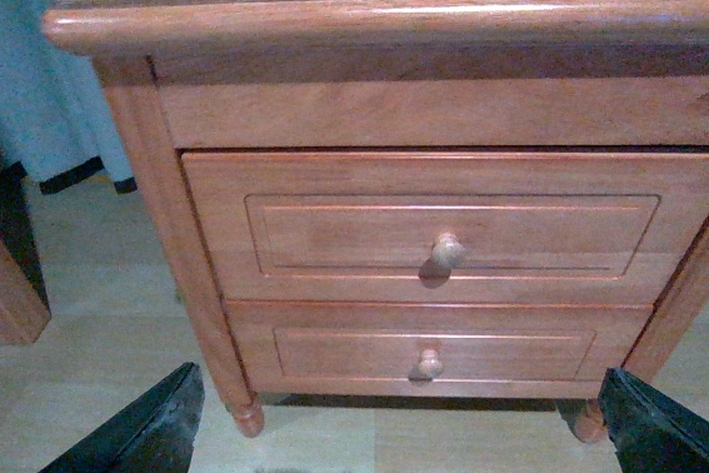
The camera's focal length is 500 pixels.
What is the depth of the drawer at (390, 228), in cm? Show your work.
Real size: about 35.9 cm
Edge pixels: (203, 228), (698, 228)
Apparent size = 698 - 203 = 495 px
Depth = focal length * real size / apparent size = 500 * 35.9 / 495 = 36.3 cm
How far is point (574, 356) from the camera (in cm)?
46.9
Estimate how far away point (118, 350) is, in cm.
72.2
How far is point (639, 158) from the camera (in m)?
0.317
